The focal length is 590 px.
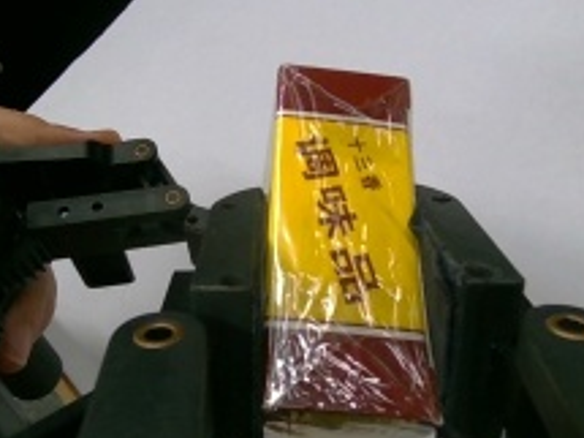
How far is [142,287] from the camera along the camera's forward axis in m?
0.335

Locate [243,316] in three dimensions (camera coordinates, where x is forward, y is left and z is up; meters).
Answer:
(0.076, 0.006, -0.012)

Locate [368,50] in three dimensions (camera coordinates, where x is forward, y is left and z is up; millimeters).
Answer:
(356, -46, 102)

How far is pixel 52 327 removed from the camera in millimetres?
351

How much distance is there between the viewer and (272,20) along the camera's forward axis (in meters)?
0.425

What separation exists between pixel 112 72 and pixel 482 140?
0.337 meters

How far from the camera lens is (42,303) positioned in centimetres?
19.5

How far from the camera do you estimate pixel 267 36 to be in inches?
16.36

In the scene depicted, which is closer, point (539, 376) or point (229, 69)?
point (539, 376)

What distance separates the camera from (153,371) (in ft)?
0.211

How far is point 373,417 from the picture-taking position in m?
0.079

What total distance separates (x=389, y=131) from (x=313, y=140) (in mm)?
15

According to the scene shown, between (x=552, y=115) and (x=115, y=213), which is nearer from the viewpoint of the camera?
(x=115, y=213)

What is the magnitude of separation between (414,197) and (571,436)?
0.049 m

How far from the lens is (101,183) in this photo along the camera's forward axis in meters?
0.188

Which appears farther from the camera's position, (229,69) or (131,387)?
(229,69)

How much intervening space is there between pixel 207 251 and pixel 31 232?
10.9 cm

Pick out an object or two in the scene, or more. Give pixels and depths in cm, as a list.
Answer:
- box (340, 248): 9.1 cm
